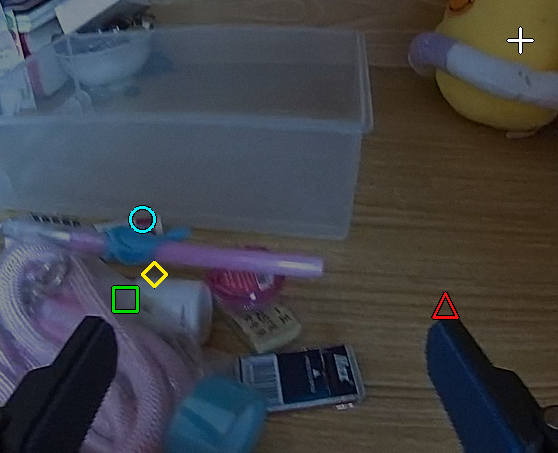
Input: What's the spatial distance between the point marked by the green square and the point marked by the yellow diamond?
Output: 5.8 centimetres
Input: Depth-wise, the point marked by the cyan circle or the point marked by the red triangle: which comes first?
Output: the point marked by the red triangle
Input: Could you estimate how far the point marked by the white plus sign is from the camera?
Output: 26.4 centimetres
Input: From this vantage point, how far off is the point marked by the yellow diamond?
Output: 23.8 centimetres
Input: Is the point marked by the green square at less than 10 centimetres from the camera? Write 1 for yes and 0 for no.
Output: 0
